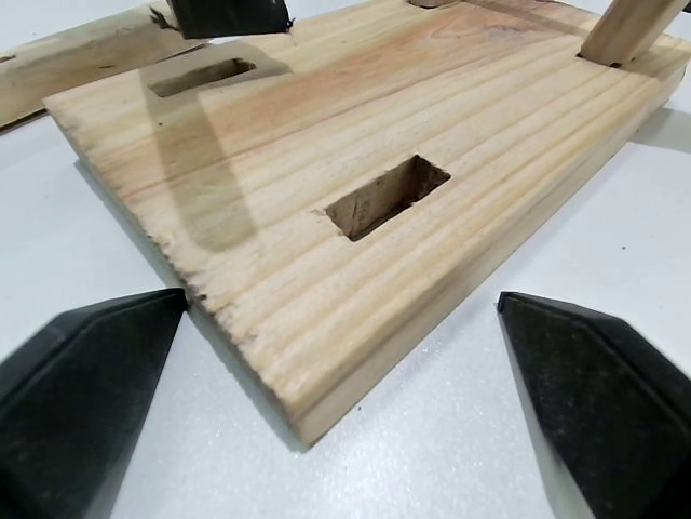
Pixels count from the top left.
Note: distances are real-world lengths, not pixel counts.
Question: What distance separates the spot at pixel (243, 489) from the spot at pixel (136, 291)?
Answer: 7.1 cm.

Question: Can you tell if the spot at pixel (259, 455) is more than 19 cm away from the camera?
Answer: No.

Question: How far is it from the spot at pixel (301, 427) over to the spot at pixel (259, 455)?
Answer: 2.5 cm.

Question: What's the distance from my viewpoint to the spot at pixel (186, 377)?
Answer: 9.1 cm.

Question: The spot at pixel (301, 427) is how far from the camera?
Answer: 6.3 cm.

